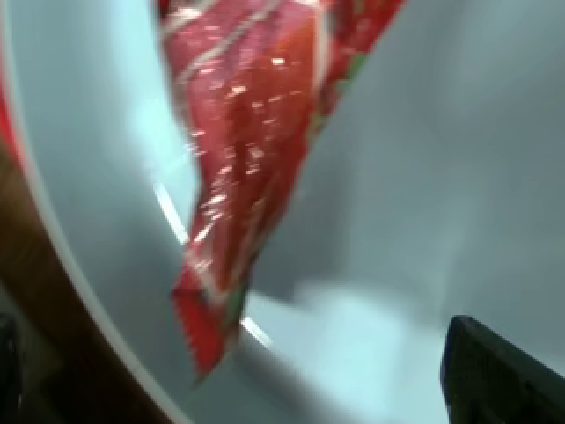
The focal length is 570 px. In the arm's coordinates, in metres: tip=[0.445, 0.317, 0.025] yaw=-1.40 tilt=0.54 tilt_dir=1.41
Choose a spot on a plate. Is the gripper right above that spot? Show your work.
Plate: at (548, 192)
Spot straight below the gripper: (312, 256)
Gap right in the picture ≈ 0.043 m
Gap up in the picture ≈ 0.023 m
Picture right, in the arm's axes = (cos(yaw), sin(yaw)) = (cos(-1.40), sin(-1.40)) = (0.170, -0.985)
Picture up, in the arm's axes = (-sin(yaw), cos(yaw)) = (0.985, 0.170)
Move = gap right × picture right + gap up × picture up = 0.043 × (0.170, -0.985) + 0.023 × (0.985, 0.170) = (0.030, -0.038) m
New position = tip + move = (0.445, 0.317) + (0.030, -0.038) = (0.475, 0.279) m
Length of the move = √(0.030² + (-0.038)²) = 0.048 m
Lined up (within 0.02 m)? 0.048 ≥ 0.02, so no
